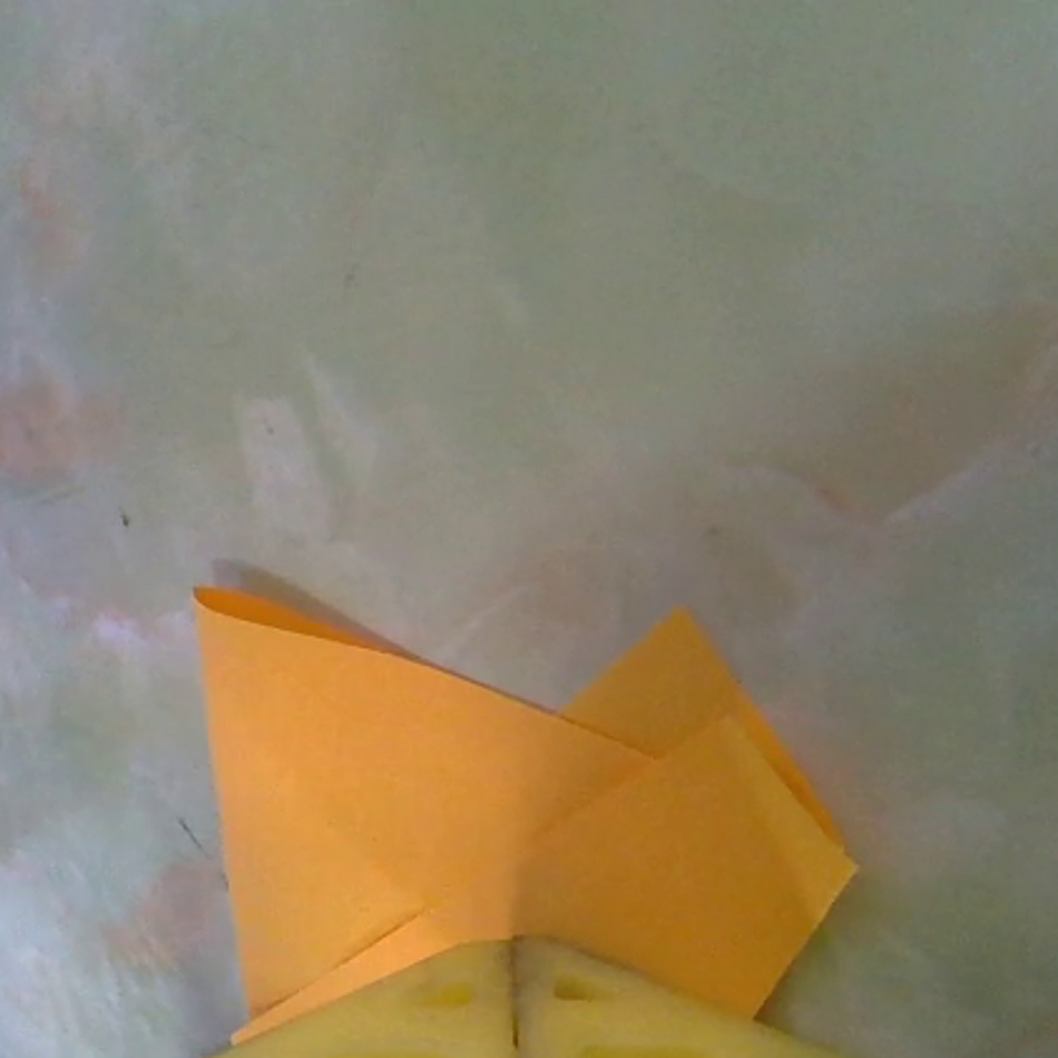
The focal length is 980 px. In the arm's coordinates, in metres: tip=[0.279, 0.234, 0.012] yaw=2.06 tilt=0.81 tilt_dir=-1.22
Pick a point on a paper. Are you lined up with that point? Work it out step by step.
Paper: pixel (415, 815)
Spot straight below the gripper: (535, 974)
Gap right in the image ≈ -0.014 m
Gap up in the image ≈ 0.013 m
Image right, in the arm's axes = (cos(yaw), sin(yaw)) = (cos(2.06), sin(2.06)) = (-0.470, 0.883)
Image up, in the arm's axes = (-sin(yaw), cos(yaw)) = (-0.883, -0.470)
Move = gap right × image right + gap up × image up = -0.014 × (-0.470, 0.883) + 0.013 × (-0.883, -0.470) = (-0.005, -0.018) m
New position = tip + move = (0.279, 0.234) + (-0.005, -0.018) = (0.274, 0.216) m
Length of the move = √((-0.005)² + (-0.018)²) = 0.019 m
Lined up (within 0.02 m)? 0.019 < 0.02, so yes
